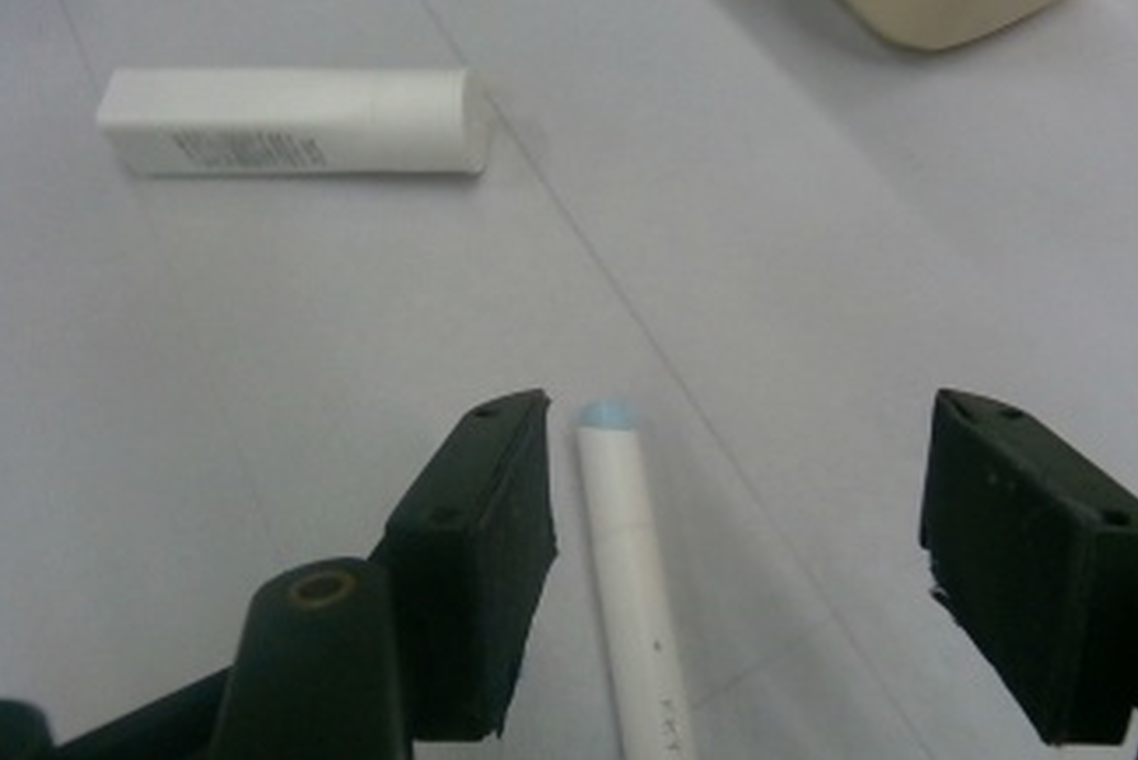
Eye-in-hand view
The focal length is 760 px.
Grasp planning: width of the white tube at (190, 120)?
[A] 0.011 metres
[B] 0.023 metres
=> B
